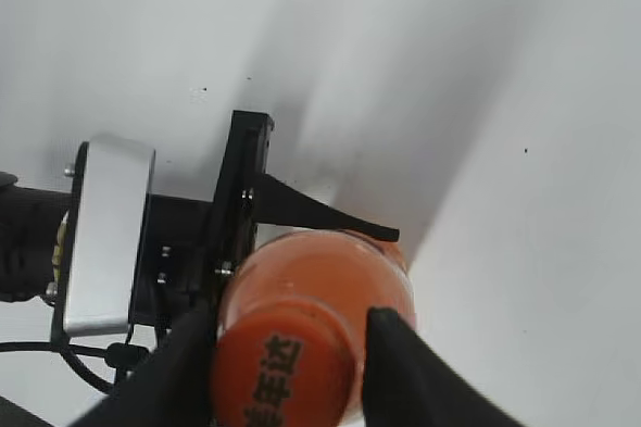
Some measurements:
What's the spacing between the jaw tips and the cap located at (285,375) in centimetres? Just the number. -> 1.5
